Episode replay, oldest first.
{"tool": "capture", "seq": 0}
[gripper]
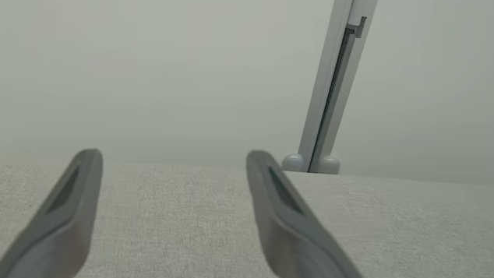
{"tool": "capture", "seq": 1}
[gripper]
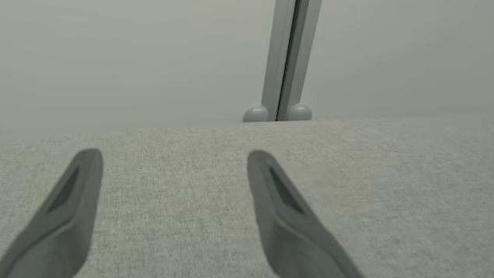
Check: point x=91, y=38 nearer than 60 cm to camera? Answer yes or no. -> yes
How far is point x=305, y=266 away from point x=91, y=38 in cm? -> 47.9 cm
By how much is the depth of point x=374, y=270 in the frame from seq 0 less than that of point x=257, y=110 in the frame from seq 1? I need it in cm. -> 28.6 cm
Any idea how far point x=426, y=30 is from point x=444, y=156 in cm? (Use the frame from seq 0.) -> 26.2 cm
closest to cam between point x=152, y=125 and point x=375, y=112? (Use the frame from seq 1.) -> point x=152, y=125
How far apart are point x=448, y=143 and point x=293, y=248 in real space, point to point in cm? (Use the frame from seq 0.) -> 80.0 cm
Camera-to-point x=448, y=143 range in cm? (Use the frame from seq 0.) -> 78.7 cm
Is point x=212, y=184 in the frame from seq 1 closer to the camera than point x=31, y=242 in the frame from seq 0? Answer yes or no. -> no
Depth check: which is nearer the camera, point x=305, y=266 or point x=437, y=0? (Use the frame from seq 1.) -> point x=305, y=266
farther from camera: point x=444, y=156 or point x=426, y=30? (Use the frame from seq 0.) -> point x=444, y=156
